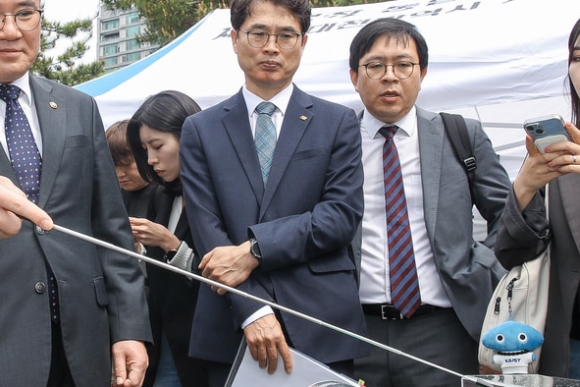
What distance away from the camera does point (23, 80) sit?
2.36m

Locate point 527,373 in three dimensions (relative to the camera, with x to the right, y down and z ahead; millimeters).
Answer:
(529, 408, 2108)

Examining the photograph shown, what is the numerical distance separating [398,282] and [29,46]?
4.51 ft

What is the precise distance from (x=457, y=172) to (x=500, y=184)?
18 centimetres

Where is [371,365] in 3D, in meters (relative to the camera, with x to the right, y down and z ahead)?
(0.24, 0.53, 2.80)

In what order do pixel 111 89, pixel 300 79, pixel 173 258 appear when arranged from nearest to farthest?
pixel 173 258 < pixel 300 79 < pixel 111 89

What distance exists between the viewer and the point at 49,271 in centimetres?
216

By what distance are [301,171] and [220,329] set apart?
554 mm

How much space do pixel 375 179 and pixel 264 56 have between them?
1.84ft

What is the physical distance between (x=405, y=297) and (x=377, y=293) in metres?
0.09

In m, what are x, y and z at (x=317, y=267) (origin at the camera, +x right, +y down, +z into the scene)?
(0.08, 0.22, 2.71)

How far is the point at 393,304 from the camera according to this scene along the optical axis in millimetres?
2892

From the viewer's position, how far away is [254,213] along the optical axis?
9.15ft

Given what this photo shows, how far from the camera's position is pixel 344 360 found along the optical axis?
270 centimetres

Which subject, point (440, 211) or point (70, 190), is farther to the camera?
point (440, 211)

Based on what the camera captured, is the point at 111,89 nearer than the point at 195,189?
No

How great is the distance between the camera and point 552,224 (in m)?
2.65

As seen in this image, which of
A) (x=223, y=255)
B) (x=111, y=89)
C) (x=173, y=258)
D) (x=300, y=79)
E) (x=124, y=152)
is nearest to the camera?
(x=223, y=255)

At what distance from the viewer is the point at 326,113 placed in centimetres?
291

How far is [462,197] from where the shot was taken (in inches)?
120

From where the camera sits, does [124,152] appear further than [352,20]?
No

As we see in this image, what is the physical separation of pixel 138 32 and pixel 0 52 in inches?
524

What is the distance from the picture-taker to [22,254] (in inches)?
83.1
